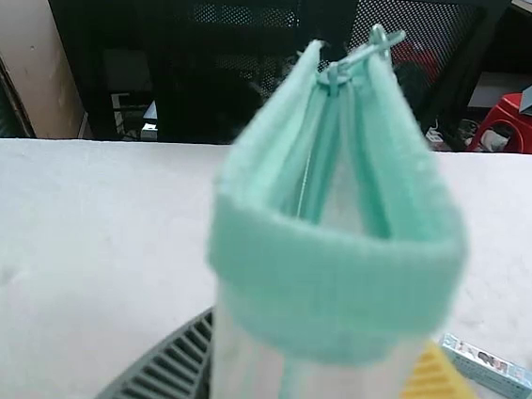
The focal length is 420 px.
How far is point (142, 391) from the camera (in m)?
0.086
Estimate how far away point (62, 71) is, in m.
1.143
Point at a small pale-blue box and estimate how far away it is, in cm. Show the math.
Location: (484, 368)
Edge pixels: (478, 382), (491, 355)
Apparent size = √((491 - 478)² + (382 - 355)²) = 30 px
Physical size ≈ 1.9 cm
Depth = focal length · physical size / apparent size = 420 · 1.9 / 30 = 26.6 cm
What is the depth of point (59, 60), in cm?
113.7
